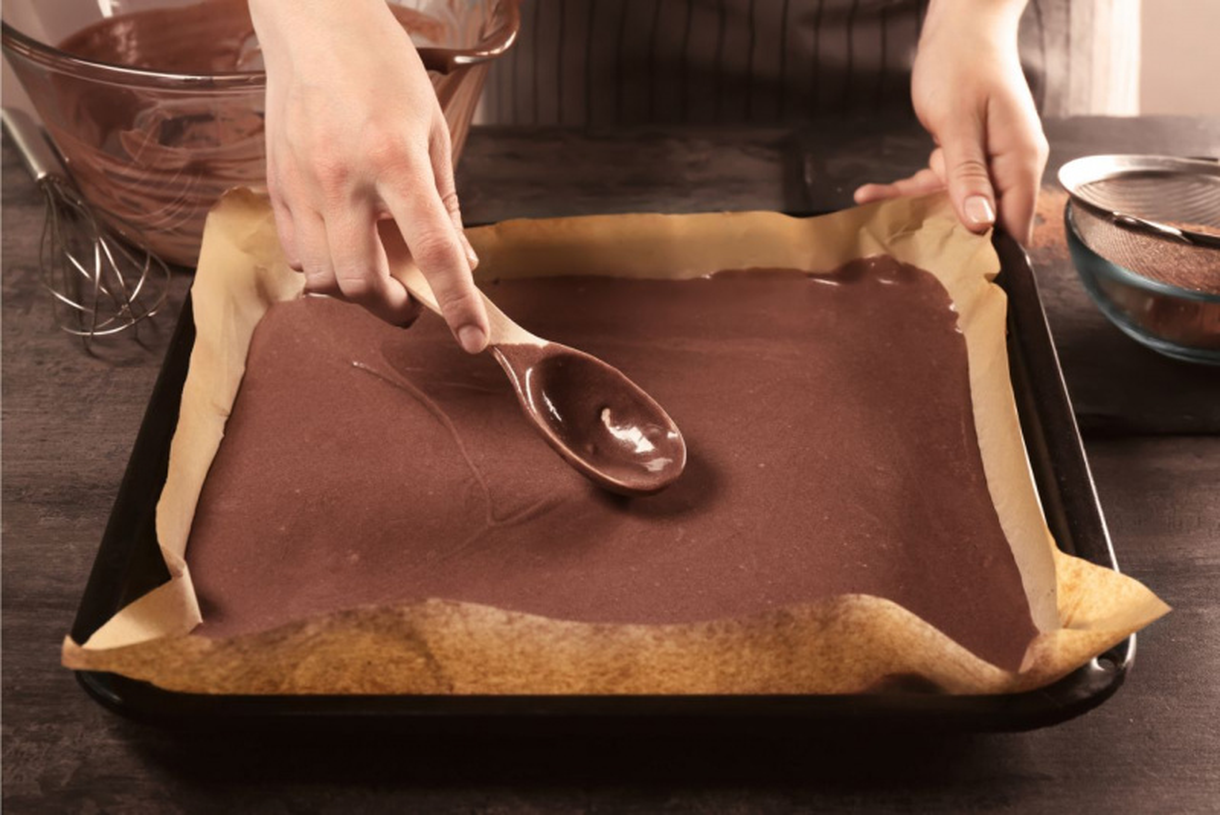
Tell me how far into the scene the black baking tray sits, measured from the camera.
1. 68 cm
2. 145 cm
Answer: 1. 68 cm
Tell me how far into the scene the point at (385, 75) sits, measured from the camera.
1. 76 cm
2. 36 cm
3. 17 cm
4. 163 cm
Answer: 1. 76 cm
Tell me how far into the scene the parchment paper lining sits, measured from the camera.
1. 106 cm
2. 69 cm
Answer: 2. 69 cm
Tell me how far into the scene the point at (741, 278) sits, measured from the camera.
1. 93 cm
2. 617 cm
3. 174 cm
4. 328 cm
Answer: 1. 93 cm
Tell me how far into the scene the point at (353, 425) sits, measured from the camera.
1. 83 cm
2. 172 cm
Answer: 1. 83 cm
Tell me how far into the scene the point at (293, 19) sits, measured from the camera.
1. 24 cm
2. 138 cm
3. 78 cm
4. 44 cm
Answer: 3. 78 cm
Compute the norm of the vector from the point at (353, 425) to the parchment paper lining at (612, 649).
1. 20 cm
2. 5 cm
3. 10 cm
Answer: 1. 20 cm
Estimate the distance that separates the black baking tray at (629, 715) and the point at (293, 19).
1. 59 cm
2. 32 cm
3. 18 cm
4. 10 cm
Answer: 2. 32 cm
